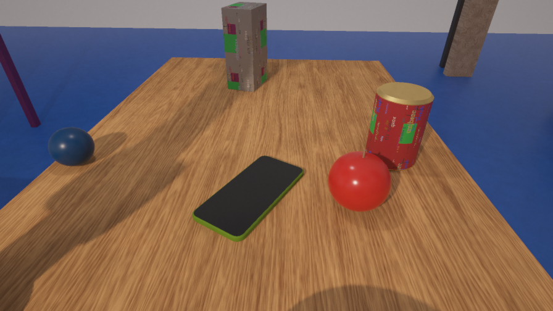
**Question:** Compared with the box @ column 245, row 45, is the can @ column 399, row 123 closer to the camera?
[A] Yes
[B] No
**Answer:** A

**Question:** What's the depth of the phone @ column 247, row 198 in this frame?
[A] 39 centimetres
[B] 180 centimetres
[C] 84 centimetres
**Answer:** A

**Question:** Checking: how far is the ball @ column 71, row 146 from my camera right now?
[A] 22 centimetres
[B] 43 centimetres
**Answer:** B

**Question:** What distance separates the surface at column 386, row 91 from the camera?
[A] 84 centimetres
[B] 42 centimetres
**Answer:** B

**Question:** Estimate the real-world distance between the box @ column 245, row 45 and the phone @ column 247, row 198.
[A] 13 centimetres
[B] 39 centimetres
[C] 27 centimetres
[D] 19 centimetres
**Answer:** B

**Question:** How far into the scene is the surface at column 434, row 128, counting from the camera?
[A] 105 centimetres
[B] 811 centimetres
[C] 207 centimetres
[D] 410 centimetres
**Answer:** C

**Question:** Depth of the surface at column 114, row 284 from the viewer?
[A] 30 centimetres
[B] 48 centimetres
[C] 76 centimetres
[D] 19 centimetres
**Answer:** A

